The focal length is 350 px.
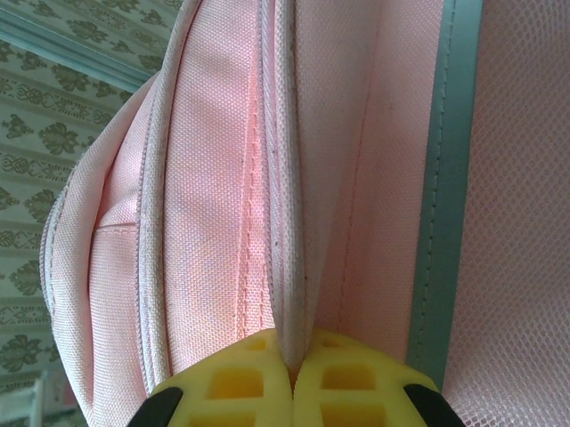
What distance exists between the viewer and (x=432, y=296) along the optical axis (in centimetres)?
8.4

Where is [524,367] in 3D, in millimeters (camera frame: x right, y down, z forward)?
(57, 37, 82)

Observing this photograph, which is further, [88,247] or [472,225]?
[88,247]

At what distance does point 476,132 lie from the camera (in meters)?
0.083

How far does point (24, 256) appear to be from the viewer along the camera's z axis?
0.662 meters

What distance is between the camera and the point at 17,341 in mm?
651

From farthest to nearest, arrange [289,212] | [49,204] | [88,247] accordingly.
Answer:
1. [49,204]
2. [88,247]
3. [289,212]

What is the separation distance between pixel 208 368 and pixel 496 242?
7.2cm

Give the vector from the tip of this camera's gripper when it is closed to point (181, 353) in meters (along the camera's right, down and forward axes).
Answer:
(-0.032, 0.005, 0.006)

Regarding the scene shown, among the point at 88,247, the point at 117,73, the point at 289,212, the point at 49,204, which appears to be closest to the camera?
the point at 289,212

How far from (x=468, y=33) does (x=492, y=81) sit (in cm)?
1.3

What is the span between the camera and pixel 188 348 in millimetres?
98

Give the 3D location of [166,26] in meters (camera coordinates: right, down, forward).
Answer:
(-0.223, -0.343, 0.631)

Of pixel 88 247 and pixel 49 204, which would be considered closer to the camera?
pixel 88 247

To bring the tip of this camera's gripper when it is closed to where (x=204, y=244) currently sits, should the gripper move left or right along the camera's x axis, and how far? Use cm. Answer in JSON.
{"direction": "left", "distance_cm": 2.4}

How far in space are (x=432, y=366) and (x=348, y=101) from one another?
2.68 inches

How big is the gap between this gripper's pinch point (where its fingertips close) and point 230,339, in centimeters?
1.7

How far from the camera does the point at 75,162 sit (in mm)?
730

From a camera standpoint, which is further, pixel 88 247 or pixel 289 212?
pixel 88 247

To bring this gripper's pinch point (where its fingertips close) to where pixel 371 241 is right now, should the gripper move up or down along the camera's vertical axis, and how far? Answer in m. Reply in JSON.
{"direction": "up", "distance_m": 0.028}

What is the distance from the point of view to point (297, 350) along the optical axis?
7.4cm

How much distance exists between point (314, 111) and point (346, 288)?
0.046 metres

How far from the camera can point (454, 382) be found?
0.085m

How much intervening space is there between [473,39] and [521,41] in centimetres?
1.1

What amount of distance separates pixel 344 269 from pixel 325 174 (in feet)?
0.090

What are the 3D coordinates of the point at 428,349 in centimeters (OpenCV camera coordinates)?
(3.5, 3.3, 8.5)

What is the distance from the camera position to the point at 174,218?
0.098 meters
